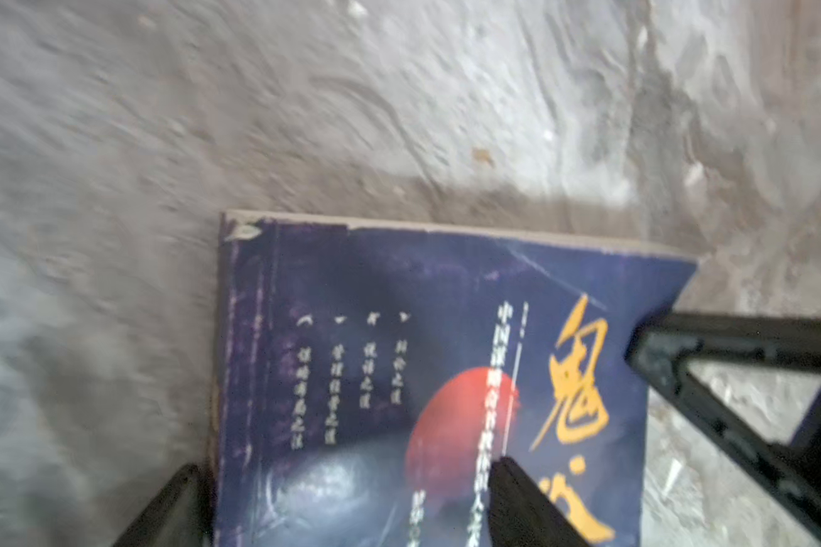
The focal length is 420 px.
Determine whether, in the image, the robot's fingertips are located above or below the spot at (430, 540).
above
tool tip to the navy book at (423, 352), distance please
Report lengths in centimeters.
3.1 cm
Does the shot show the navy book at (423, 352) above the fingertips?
yes
